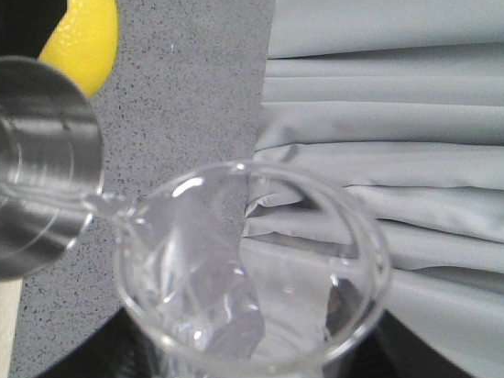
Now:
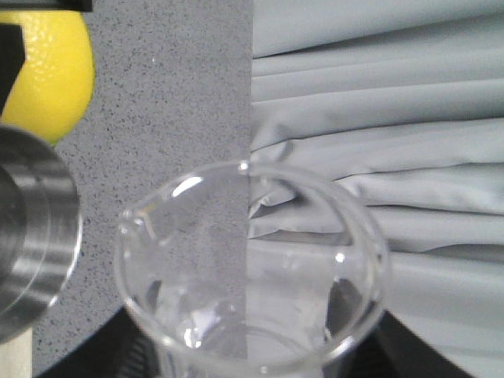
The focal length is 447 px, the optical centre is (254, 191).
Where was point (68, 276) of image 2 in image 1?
[85, 225]
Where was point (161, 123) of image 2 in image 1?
[172, 109]
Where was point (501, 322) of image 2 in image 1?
[482, 348]
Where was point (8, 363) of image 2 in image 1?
out of view
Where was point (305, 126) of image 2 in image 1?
[312, 132]
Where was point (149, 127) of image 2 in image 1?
[160, 111]
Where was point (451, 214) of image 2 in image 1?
[445, 235]
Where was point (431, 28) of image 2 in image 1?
[446, 51]
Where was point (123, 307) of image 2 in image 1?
on the gripper
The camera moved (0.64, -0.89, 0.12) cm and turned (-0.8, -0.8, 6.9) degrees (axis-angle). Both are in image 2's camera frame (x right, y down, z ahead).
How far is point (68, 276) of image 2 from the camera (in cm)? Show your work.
Match in image 1: (85, 225)
Lens distortion: small
With the camera's turn undone = (85, 225) rotated by (0.8, 0.8, -6.9) degrees = (97, 238)
Parallax in y = 238 - 276 = -38 px
Pixels from centre = 238 - 191 = 47 px
Depth = (focal length * move down - pixels from centre * move ahead) / parallax = (447 * (-0.89) - 47 * 0.12) / (-38) = (-397.83 - 5.64) / (-38) = -403.47 / (-38) = 10.6 cm
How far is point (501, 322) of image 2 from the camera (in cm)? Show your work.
Match in image 1: (482, 348)
Lens distortion: small
With the camera's turn undone = (482, 348) rotated by (0.8, 0.8, -6.9) degrees = (506, 313)
Parallax in y = 313 - 322 = -9 px, too small to triangulate
Estimated depth ≈ 47.0 cm
